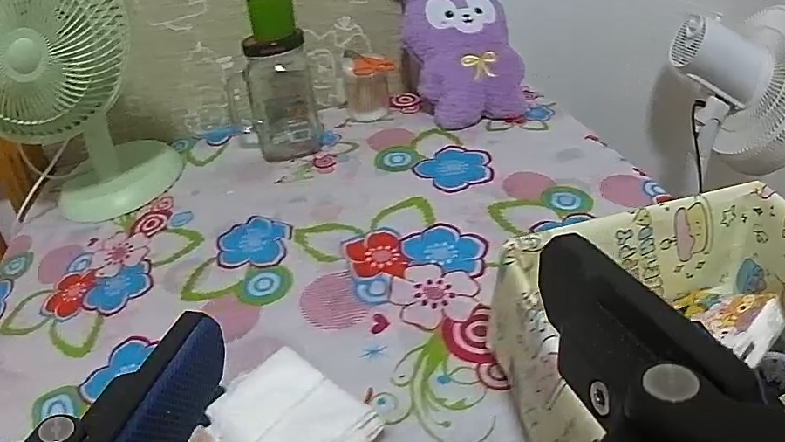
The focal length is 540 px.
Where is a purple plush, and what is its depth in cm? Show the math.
Location: (454, 21)
Endpoints: (420, 61), (506, 34)
Span in the image = √((506 − 420)² + (61 − 34)²) = 90 px
Physical span ≈ 11.5 cm
Depth = focal length × physical span ÷ span in the image = 540 × 11.5 ÷ 90 = 69.0 cm
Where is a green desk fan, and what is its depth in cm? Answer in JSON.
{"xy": [32, 29], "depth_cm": 37.3}
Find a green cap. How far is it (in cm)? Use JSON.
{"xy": [269, 13], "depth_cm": 54.4}
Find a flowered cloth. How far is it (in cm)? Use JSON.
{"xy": [357, 258], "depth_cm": 44.4}
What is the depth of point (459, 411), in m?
0.304
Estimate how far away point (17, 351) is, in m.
0.337
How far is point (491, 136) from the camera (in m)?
0.628
